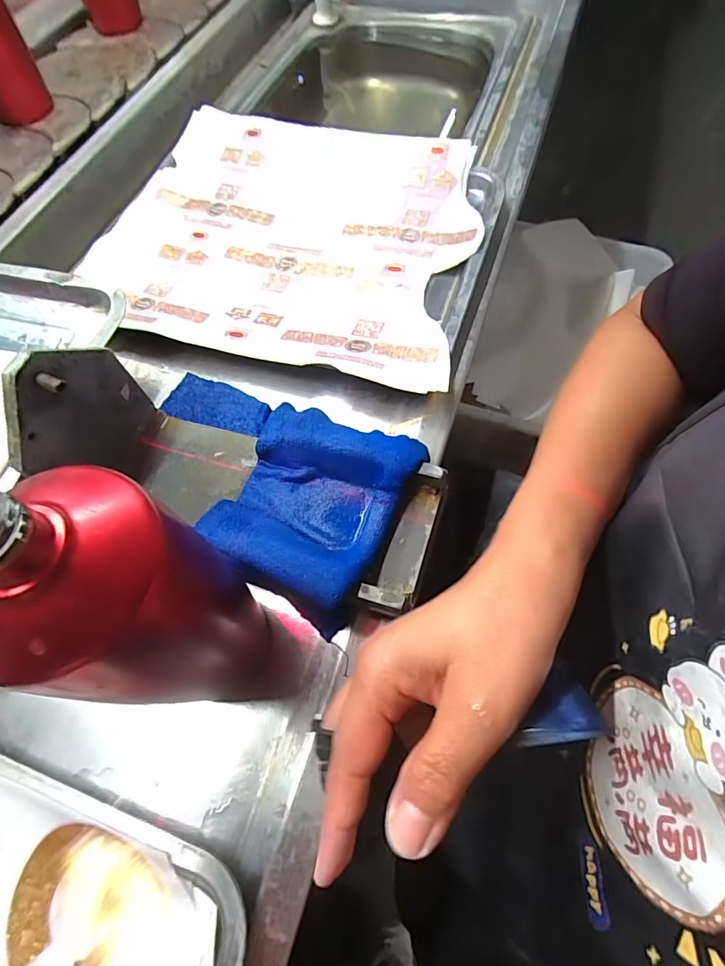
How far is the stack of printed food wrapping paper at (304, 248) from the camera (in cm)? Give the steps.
Edges: (75, 268), (450, 346)
True size ≈ 38.4 cm
Size in the image = √((450 - 75)² + (346 - 268)²) = 383 px
Focal length ≈ 470 px
Distance from the camera = focal length × true size / size in the image = 470 × 38.4 / 383 = 47.1 cm
